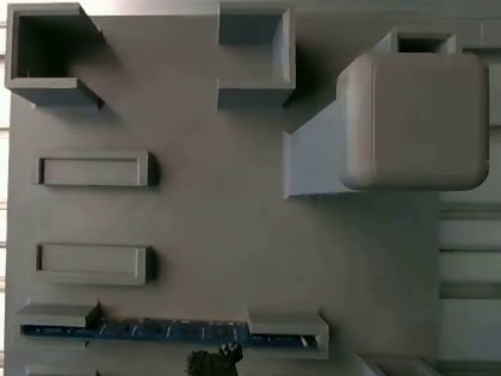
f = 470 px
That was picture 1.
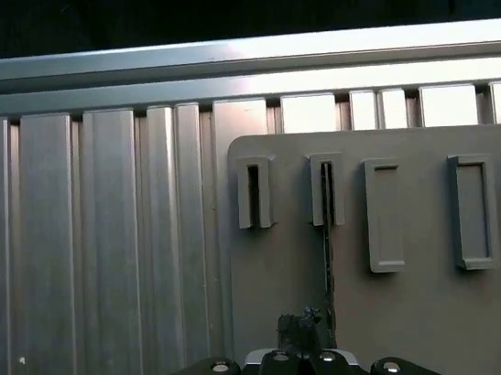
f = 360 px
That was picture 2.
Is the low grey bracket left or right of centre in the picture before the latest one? left
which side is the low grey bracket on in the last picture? right
